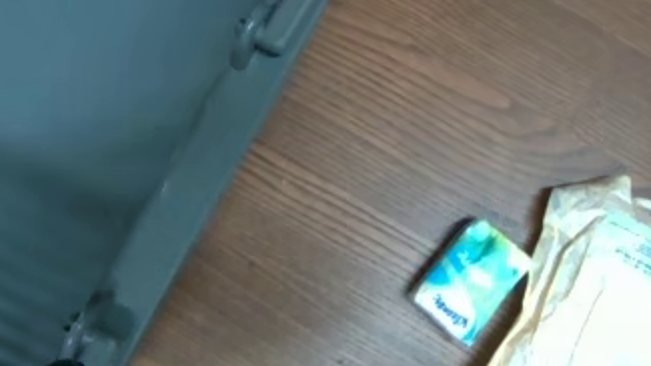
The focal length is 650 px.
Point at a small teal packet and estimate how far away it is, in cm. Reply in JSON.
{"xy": [479, 269], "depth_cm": 44.0}
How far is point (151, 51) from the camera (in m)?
0.43
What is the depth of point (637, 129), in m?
0.50
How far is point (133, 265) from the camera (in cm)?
17.9
